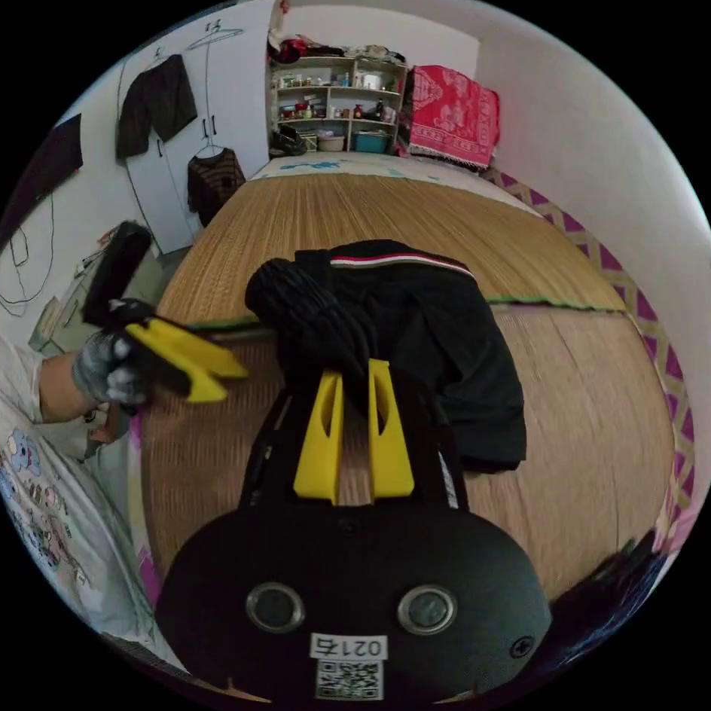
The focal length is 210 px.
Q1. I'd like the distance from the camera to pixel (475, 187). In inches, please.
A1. 40.5 inches

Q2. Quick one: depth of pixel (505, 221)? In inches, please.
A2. 27.0 inches

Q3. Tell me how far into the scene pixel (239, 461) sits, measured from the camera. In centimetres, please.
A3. 19.4 centimetres

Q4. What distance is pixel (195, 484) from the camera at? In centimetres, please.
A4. 17.2 centimetres

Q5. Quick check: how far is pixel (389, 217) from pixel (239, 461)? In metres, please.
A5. 0.635 metres

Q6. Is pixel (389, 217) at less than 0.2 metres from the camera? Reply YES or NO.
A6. NO

